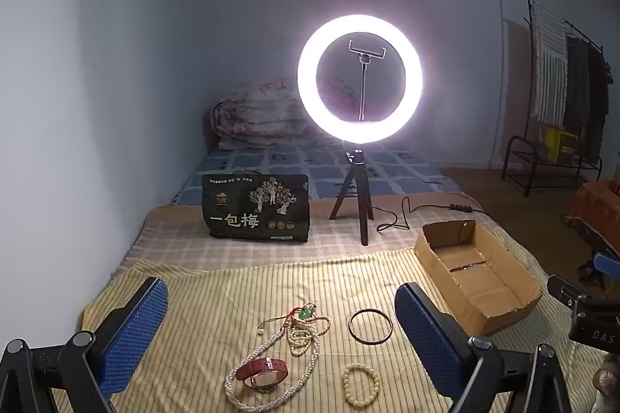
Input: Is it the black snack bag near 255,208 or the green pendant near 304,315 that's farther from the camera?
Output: The black snack bag.
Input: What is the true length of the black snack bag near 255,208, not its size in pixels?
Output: Roughly 24.3 cm at its longest.
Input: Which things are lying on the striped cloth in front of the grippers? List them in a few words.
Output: Braided cord, red band, dark bangle, beaded bracelet, green pendant, cardboard box
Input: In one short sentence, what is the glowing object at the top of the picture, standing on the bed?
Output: It is a lit ring light on a black tripod.
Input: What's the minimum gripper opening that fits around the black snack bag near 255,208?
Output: That'd be about 14.7 cm.
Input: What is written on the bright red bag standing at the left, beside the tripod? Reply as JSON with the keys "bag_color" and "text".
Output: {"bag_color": "black, not red", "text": "一包梅"}
